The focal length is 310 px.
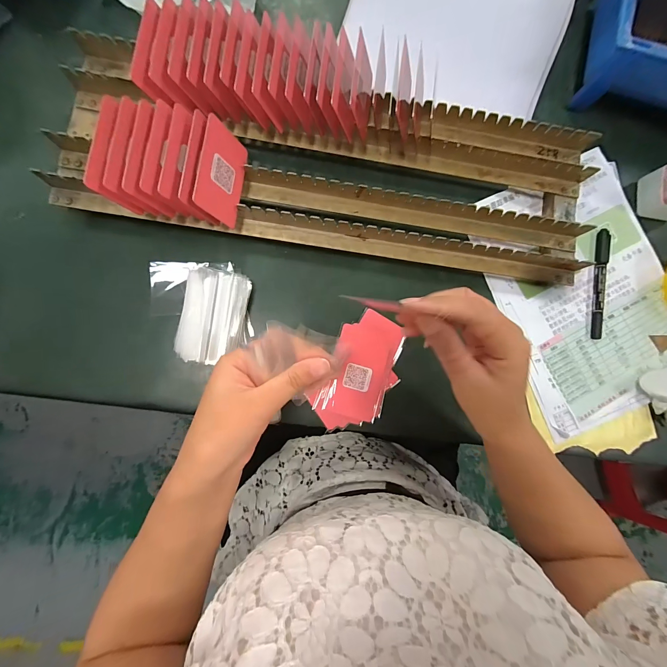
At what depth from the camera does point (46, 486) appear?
98.1 centimetres

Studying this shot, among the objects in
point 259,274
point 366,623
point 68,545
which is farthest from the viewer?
point 68,545

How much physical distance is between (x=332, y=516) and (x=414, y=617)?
8.5cm

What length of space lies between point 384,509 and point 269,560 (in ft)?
0.36

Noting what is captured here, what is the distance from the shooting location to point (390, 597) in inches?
8.25

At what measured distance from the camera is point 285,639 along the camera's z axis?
0.575 feet

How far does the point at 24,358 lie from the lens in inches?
12.92

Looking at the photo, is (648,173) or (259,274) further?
(648,173)

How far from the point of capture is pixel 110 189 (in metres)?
0.27

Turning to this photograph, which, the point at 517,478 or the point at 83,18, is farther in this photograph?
the point at 83,18

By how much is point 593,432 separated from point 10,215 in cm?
69.7

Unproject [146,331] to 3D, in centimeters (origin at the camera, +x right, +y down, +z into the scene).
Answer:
(-20.4, -0.3, 33.9)

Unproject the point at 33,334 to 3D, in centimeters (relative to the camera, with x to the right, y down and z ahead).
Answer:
(-31.8, 0.1, 33.0)

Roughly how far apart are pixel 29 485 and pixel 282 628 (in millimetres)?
1255

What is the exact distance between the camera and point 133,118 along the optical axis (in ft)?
0.88

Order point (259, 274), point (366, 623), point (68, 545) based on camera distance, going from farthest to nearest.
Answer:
1. point (68, 545)
2. point (259, 274)
3. point (366, 623)

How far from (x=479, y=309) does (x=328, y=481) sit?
0.923 feet

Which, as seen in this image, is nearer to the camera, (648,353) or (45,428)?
(648,353)

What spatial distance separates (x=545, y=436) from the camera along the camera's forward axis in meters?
0.37

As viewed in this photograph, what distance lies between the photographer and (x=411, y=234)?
32.9 cm

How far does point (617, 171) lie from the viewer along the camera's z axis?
402 mm

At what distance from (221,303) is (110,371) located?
0.14 meters

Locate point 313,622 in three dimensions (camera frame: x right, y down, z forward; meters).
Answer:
(-0.012, 0.171, 0.184)
